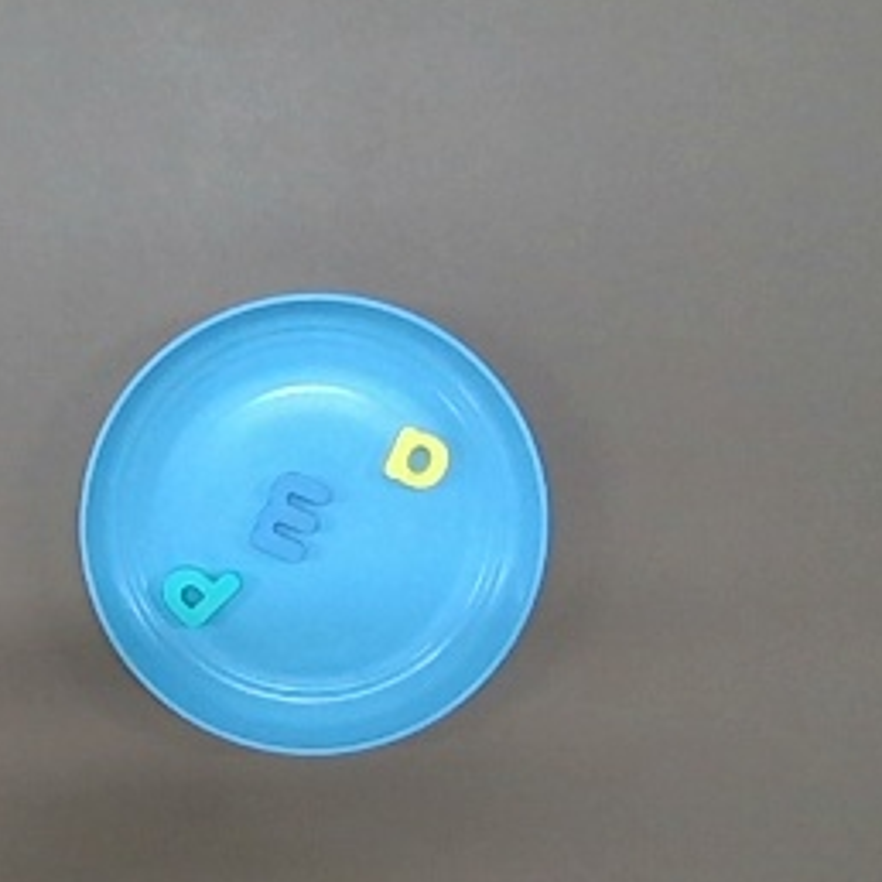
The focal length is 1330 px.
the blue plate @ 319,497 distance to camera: 574 mm
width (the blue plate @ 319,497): 197 mm
